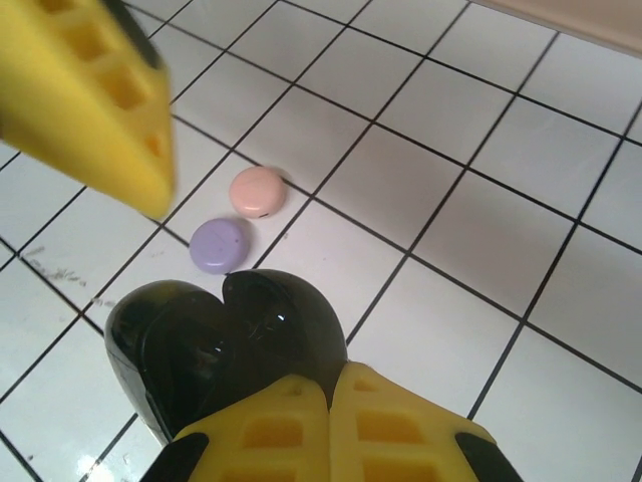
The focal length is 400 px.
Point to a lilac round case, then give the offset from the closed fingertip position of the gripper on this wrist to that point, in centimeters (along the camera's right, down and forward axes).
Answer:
(220,244), offset (-8.5, -3.5, 23.3)

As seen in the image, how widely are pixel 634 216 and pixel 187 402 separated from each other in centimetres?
37.6

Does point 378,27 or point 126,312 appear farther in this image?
point 378,27

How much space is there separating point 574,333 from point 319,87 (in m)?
0.320

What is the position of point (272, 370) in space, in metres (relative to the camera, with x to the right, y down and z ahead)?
(-0.010, 0.026, 0.084)

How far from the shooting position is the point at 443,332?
0.982 feet

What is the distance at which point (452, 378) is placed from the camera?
0.286 meters

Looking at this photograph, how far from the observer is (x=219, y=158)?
0.388 m

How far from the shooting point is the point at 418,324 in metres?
0.304

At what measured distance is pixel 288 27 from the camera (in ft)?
1.487

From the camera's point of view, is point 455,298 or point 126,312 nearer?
point 126,312

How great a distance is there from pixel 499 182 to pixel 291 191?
7.24 inches

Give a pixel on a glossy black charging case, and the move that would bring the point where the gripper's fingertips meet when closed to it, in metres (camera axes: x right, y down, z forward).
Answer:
(221,341), offset (-0.023, -0.014, -0.011)

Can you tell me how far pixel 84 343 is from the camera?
326 mm

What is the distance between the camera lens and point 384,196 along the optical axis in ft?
1.154

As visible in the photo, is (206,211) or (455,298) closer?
(455,298)

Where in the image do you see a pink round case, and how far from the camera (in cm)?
(257, 190), 34.5 cm

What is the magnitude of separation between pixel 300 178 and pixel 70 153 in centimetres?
27.1

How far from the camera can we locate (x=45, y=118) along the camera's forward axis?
0.100 metres

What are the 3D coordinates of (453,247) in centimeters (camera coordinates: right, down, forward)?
(11.0, 0.2, 32.5)
